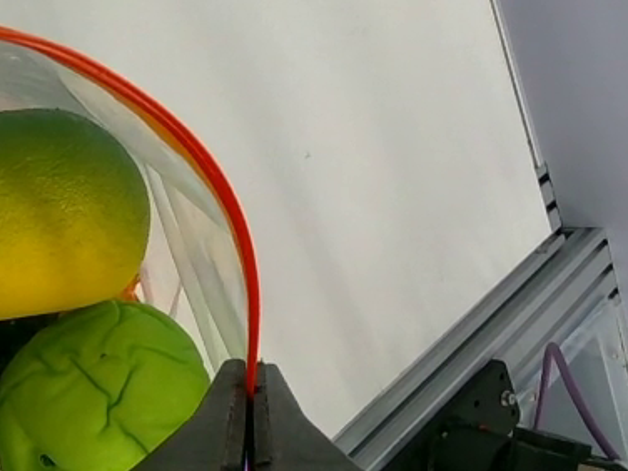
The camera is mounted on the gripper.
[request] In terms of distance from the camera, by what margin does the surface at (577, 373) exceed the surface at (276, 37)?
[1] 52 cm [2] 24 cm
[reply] [2]
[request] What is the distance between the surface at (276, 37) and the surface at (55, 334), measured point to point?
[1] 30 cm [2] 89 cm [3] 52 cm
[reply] [1]
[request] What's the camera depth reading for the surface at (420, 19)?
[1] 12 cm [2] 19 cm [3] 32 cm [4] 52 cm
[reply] [4]
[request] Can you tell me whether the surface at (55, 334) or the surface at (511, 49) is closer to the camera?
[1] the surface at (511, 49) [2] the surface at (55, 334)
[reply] [2]
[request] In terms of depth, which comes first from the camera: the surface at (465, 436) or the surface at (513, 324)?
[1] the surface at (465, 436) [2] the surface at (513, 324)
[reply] [1]
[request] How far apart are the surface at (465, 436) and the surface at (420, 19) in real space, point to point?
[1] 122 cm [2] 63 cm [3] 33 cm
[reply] [3]
